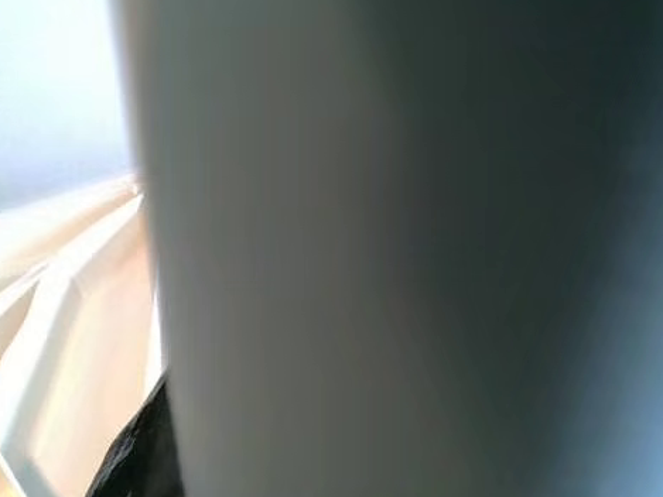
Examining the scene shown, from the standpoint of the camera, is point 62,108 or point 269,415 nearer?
point 269,415

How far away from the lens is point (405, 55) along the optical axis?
82 mm

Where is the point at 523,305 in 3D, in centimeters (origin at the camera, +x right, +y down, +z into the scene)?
(2.3, 0.7, 6.8)

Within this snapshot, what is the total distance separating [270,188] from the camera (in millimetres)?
107

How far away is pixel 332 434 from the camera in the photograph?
0.071m

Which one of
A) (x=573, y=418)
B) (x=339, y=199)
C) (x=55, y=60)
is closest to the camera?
(x=573, y=418)

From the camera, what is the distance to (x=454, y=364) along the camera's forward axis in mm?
68

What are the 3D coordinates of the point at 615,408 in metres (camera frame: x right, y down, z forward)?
(0.032, 0.018, 0.064)

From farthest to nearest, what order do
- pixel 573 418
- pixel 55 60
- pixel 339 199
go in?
pixel 55 60 → pixel 339 199 → pixel 573 418

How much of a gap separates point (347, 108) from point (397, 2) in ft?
0.055

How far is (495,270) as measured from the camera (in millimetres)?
70

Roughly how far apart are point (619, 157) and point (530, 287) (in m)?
0.019

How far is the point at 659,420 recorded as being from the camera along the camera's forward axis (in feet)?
0.216

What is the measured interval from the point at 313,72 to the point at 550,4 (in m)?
0.039

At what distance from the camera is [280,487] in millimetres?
71

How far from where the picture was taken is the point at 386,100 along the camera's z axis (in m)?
0.083

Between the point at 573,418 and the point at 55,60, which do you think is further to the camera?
the point at 55,60

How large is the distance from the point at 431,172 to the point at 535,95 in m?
0.016

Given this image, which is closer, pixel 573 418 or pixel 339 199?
pixel 573 418

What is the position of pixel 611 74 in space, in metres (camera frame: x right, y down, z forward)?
(0.034, -0.021, 0.071)

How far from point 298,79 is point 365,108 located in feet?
0.068

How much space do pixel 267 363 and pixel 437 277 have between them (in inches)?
1.31

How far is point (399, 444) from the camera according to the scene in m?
0.065
